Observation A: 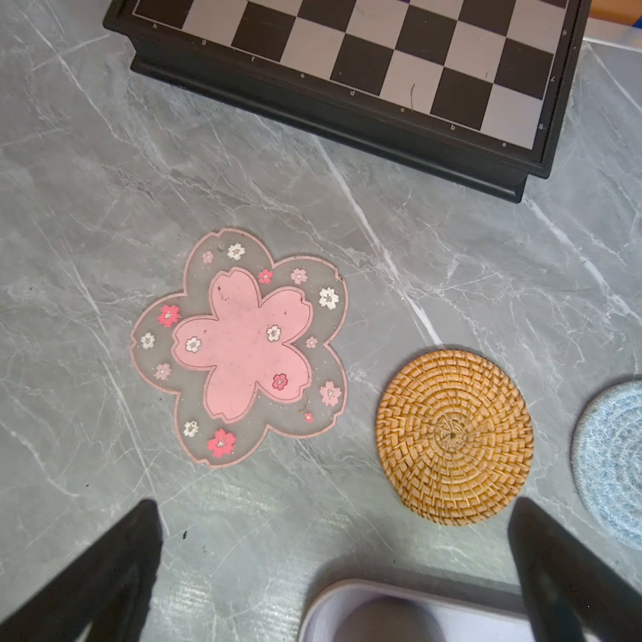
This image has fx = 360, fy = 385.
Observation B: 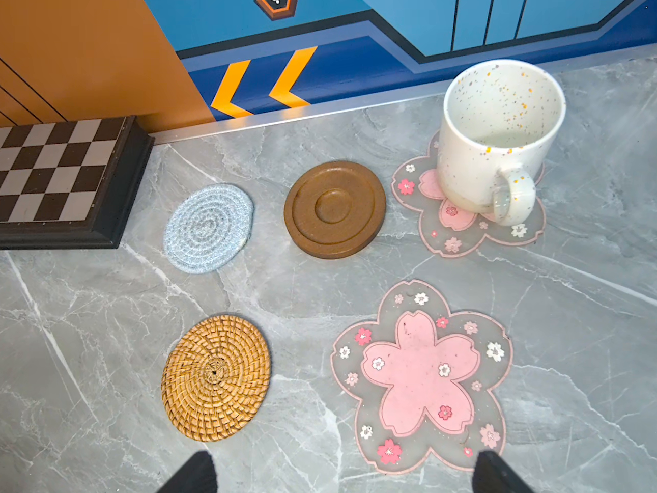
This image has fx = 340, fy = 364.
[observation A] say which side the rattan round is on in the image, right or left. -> right
